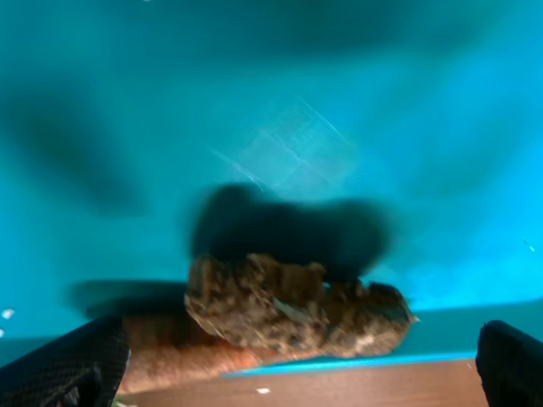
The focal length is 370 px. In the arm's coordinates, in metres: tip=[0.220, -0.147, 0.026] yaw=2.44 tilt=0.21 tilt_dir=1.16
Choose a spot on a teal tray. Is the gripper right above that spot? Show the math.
Teal tray: pixel (451, 135)
Spot straight below the gripper: (297, 281)
Gap right in the picture ≈ 0.043 m
Gap up in the picture ≈ 0.039 m
Picture right, in the arm's axes = (cos(yaw), sin(yaw)) = (cos(2.44), sin(2.44)) = (-0.764, 0.645)
Picture up, in the arm's axes = (-sin(yaw), cos(yaw)) = (-0.645, -0.764)
Move = gap right × picture right + gap up × picture up = 0.043 × (-0.764, 0.645) + 0.039 × (-0.645, -0.764) = (-0.058, -0.002) m
Target = tip + move = (0.220, -0.147) + (-0.058, -0.002) = (0.162, -0.149) m
Length of the move = √((-0.058)² + (-0.002)²) = 0.058 m
Lined up (within 0.02 m)? 0.058 ≥ 0.02, so no
